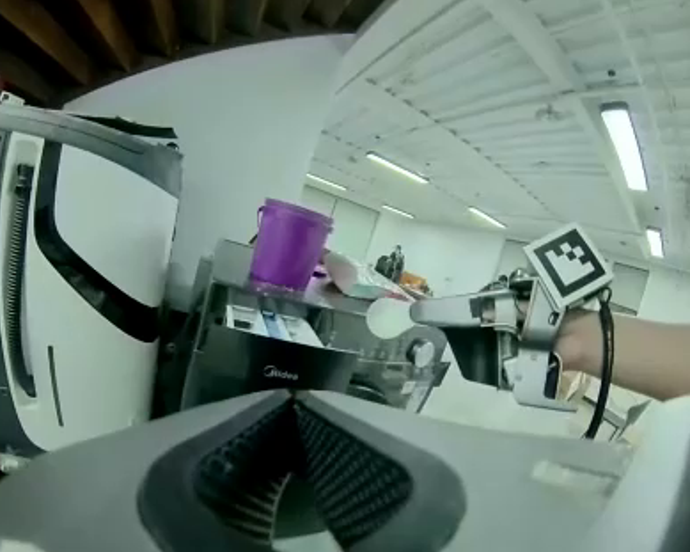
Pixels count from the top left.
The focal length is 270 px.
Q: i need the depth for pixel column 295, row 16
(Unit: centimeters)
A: Pixel column 295, row 16 appears at a camera distance of 123.3 centimeters.
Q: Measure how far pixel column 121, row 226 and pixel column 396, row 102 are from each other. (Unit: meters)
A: Measured point to point, pixel column 121, row 226 and pixel column 396, row 102 are 2.975 meters apart.
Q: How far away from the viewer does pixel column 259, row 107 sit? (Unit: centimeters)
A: Pixel column 259, row 107 lies at roughly 154.0 centimeters from the camera.
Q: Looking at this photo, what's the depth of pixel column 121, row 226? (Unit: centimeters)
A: The distance from the camera to pixel column 121, row 226 is 42.2 centimeters.
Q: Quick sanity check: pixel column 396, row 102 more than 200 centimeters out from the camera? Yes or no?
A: yes
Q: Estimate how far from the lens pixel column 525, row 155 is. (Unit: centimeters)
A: The range from the camera to pixel column 525, row 155 is 285.4 centimeters.
